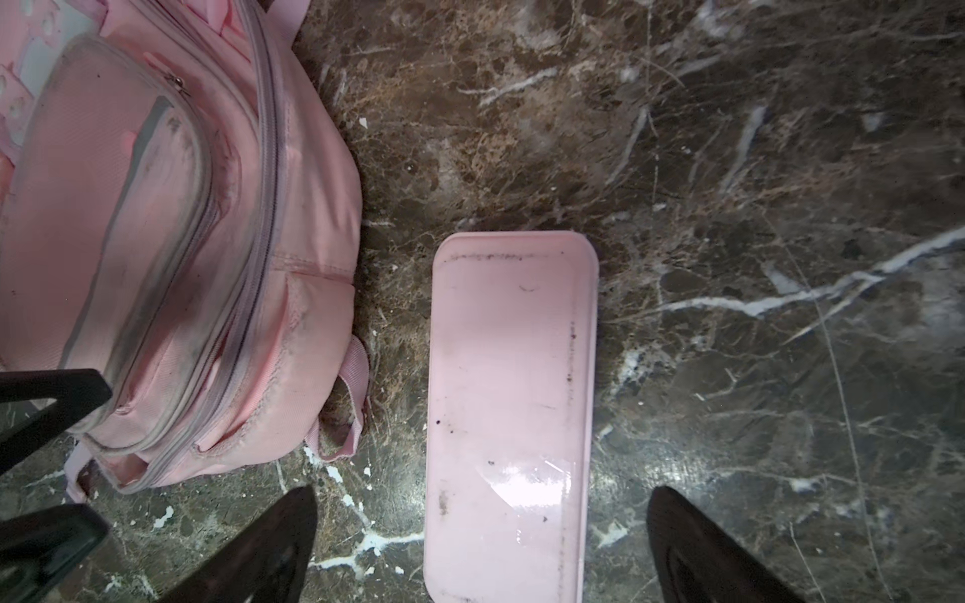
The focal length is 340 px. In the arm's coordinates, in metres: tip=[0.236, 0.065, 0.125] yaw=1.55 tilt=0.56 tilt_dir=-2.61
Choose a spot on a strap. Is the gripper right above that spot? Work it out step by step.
Strap: pixel (353, 373)
Spot straight below the gripper: (526, 416)
Error right in the image ≈ -0.115 m
Error up in the image ≈ 0.015 m
Image right, in the arm's axes = (cos(yaw), sin(yaw)) = (cos(1.55), sin(1.55)) = (0.021, 1.000)
Image up, in the arm's axes = (-sin(yaw), cos(yaw)) = (-1.000, 0.021)
Move = error right × image right + error up × image up = -0.115 × (0.021, 1.000) + 0.015 × (-1.000, 0.021) = (-0.017, -0.115) m
New position = tip + move = (0.236, 0.065) + (-0.017, -0.115) = (0.219, -0.050) m
Length of the move = √((-0.017)² + (-0.115)²) = 0.116 m
Lined up (within 0.02 m)? 0.116 ≥ 0.02, so no
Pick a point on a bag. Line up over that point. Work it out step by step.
Bag: pixel (182, 193)
Spot straight below the gripper: (526, 416)
Error right in the image ≈ -0.184 m
Error up in the image ≈ 0.114 m
Image right, in the arm's axes = (cos(yaw), sin(yaw)) = (cos(1.55), sin(1.55)) = (0.021, 1.000)
Image up, in the arm's axes = (-sin(yaw), cos(yaw)) = (-1.000, 0.021)
Move = error right × image right + error up × image up = -0.184 × (0.021, 1.000) + 0.114 × (-1.000, 0.021) = (-0.118, -0.182) m
New position = tip + move = (0.236, 0.065) + (-0.118, -0.182) = (0.118, -0.117) m
Length of the move = √((-0.118)² + (-0.182)²) = 0.217 m
Lined up to begin with (within 0.02 m)? 0.217 ≥ 0.02, so no
